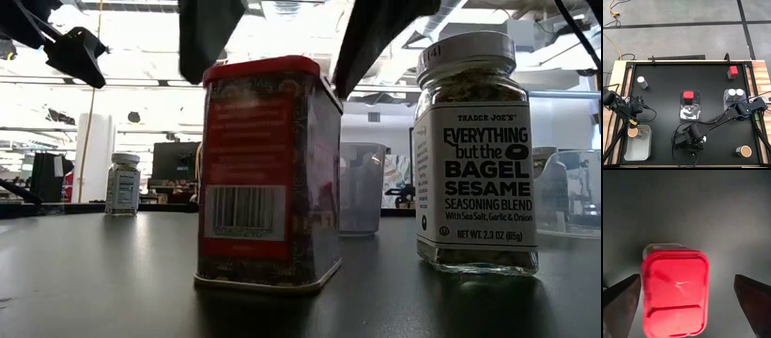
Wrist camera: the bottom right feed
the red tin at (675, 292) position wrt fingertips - left: 10 mm; down: 11 mm; forward: 1 mm
